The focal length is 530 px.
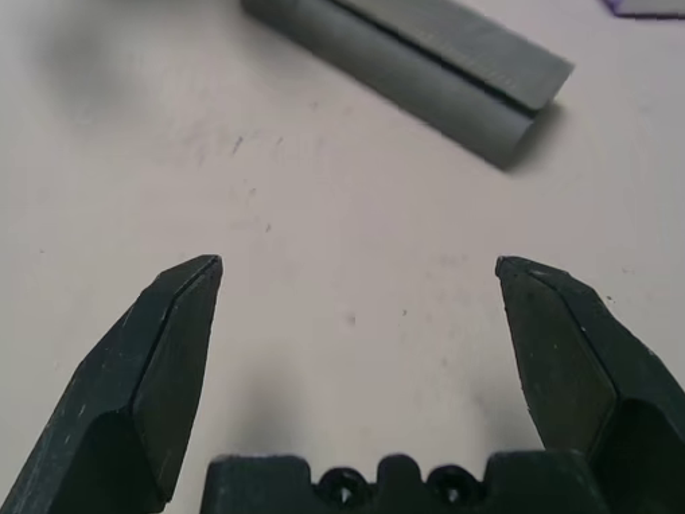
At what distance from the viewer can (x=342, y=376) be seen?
167mm

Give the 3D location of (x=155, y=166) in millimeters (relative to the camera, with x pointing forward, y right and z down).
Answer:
(194, -71, -34)

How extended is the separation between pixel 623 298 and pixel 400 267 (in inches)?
3.37

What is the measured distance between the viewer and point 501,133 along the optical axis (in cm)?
22.0

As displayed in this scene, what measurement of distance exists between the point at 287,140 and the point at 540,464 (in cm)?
17.3

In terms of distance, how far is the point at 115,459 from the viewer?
0.076m

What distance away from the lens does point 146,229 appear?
180 millimetres

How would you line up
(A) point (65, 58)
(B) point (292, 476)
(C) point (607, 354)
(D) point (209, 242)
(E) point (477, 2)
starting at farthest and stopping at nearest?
1. (E) point (477, 2)
2. (A) point (65, 58)
3. (D) point (209, 242)
4. (C) point (607, 354)
5. (B) point (292, 476)

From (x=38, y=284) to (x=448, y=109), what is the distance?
6.76 inches

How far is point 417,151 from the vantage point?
0.225m

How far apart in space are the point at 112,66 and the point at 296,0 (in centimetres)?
8.8

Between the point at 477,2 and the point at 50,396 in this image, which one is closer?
the point at 50,396

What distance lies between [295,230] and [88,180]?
0.077 metres

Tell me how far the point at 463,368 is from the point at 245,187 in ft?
0.328

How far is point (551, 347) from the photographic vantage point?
10.2cm

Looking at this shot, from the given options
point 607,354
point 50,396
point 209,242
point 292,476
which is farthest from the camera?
point 209,242

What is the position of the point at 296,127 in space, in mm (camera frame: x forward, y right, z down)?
(218, -19, -55)

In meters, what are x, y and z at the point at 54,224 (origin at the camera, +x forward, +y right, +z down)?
(0.173, -0.098, -0.011)

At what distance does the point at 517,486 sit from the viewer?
0.200ft

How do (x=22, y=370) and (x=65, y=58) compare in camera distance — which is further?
(x=65, y=58)

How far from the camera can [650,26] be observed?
12.24 inches

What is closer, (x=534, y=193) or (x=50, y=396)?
(x=50, y=396)

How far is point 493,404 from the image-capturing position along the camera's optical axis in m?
0.173
